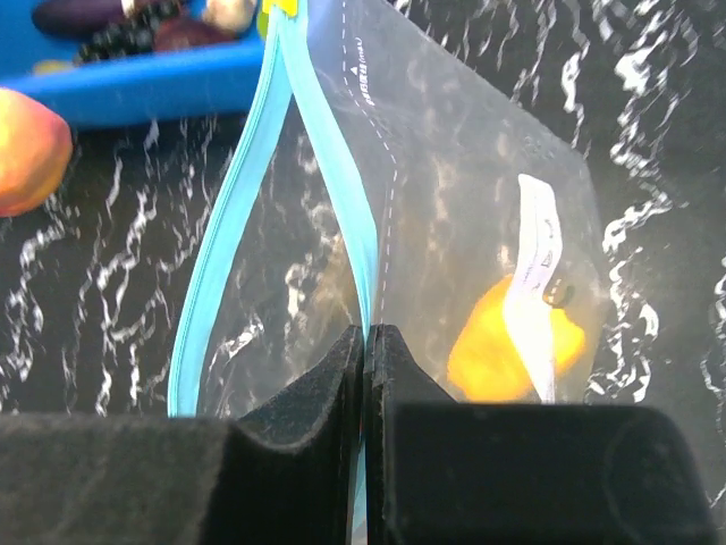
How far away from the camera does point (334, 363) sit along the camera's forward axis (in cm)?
11.2

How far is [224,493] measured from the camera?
41 millimetres

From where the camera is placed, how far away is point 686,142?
1.298 feet

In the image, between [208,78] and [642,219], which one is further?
[208,78]

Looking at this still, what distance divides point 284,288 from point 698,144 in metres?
0.37

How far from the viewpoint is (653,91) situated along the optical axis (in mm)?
409

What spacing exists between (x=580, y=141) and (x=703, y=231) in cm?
12.5

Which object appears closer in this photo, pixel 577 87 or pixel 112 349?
pixel 577 87

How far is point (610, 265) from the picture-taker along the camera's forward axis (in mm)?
398

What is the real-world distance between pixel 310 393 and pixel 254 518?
0.04m

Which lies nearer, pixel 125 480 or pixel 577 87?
pixel 125 480

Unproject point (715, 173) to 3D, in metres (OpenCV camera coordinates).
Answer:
(0.292, -0.082, 0.386)

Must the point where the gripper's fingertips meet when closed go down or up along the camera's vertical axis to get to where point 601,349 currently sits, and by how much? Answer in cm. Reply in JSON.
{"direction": "down", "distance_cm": 4.4}

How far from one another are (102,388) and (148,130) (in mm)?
276

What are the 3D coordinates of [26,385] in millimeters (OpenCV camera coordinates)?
(-356, 120, 540)

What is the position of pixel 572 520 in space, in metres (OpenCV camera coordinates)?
(0.013, 0.015, 0.028)

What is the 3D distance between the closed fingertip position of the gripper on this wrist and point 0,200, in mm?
253

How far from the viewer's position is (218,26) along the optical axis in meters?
0.49

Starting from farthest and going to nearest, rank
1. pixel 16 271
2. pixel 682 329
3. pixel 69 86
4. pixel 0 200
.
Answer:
pixel 16 271, pixel 69 86, pixel 682 329, pixel 0 200

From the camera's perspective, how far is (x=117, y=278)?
1.735ft

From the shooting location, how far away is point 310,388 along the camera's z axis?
9.6 cm

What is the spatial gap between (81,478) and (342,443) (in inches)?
2.54

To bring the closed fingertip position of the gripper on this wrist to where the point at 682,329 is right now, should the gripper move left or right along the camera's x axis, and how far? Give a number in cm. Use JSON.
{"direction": "right", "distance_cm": 25.5}

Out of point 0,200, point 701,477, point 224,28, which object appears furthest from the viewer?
point 224,28

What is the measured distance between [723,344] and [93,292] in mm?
592

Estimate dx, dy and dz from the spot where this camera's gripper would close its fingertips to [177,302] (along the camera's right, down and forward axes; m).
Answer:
(-0.186, 0.012, 0.356)

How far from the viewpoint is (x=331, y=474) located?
78 millimetres
